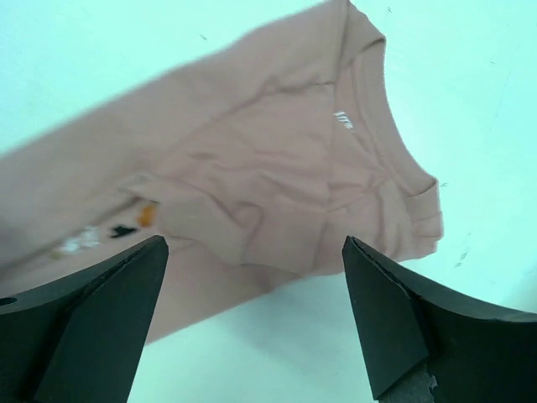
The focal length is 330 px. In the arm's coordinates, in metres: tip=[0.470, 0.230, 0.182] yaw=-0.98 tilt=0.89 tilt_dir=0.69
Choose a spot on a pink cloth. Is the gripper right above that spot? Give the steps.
Pink cloth: at (269, 154)
Going straight down, the gripper lands at: (283, 224)
Offset right in the picture ≈ -0.013 m
Offset up in the picture ≈ 0.064 m
Picture right, in the arm's axes = (cos(yaw), sin(yaw)) = (cos(-0.98), sin(-0.98)) = (0.557, -0.830)
Picture up, in the arm's axes = (-sin(yaw), cos(yaw)) = (0.830, 0.557)
Move = offset right × picture right + offset up × picture up = -0.013 × (0.557, -0.830) + 0.064 × (0.830, 0.557) = (0.046, 0.046) m
Target = tip + move = (0.470, 0.230) + (0.046, 0.046) = (0.516, 0.276) m
Distance to move = √(0.046² + 0.046²) = 0.065 m
Lined up (within 0.02 m)? 0.065 ≥ 0.02, so no
